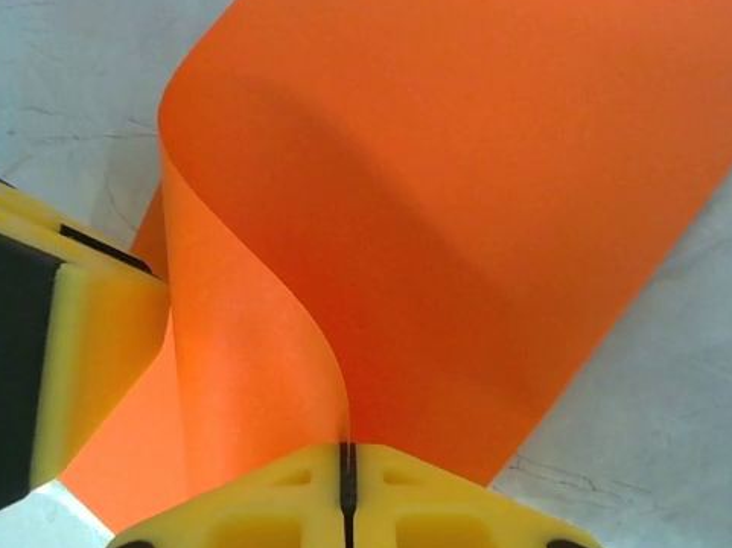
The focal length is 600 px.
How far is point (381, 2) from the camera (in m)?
0.113
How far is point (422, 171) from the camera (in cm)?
11.1
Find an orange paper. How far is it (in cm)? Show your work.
Position in the image: (466, 104)
Opposite edges: (163, 190), (712, 190)
Size in pixels = 712 - 163 = 549 px
Real size ≈ 10.2 cm
Distance = focal length × real size / size in pixels = 600 × 10.2 / 549 = 11.1 cm
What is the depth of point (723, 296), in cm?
9.5
